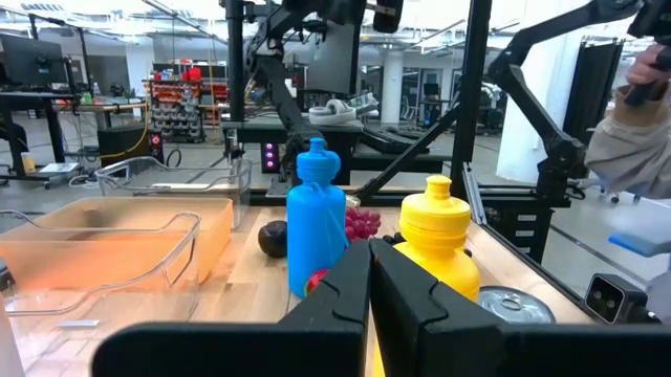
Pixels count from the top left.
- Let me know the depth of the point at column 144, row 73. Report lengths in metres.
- Close to 4.754 m.
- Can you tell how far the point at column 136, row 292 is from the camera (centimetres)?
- Close to 43.0 cm.
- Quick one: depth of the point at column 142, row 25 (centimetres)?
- The point at column 142, row 25 sits about 453.7 cm away.
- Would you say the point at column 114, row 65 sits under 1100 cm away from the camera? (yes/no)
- Yes
